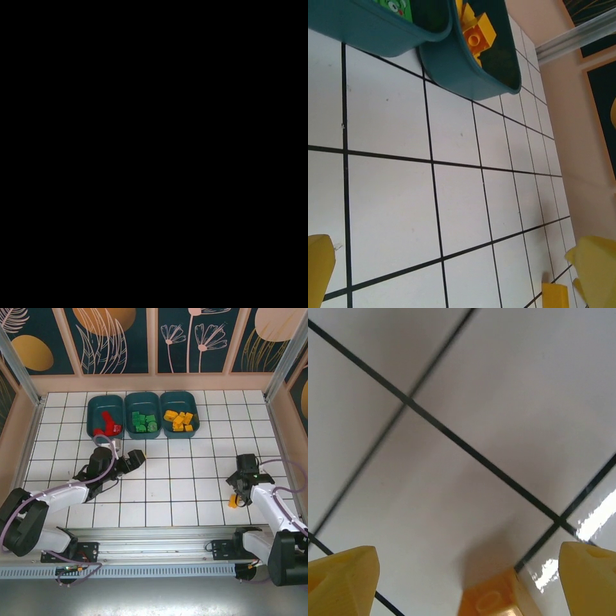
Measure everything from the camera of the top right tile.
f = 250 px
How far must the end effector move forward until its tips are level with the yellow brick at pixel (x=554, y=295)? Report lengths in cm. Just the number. 19.2
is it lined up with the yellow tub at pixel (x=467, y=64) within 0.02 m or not No.
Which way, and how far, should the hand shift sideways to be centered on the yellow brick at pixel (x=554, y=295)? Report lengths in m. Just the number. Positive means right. 0.164
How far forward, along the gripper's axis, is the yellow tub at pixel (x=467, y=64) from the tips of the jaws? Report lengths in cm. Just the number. 20.5
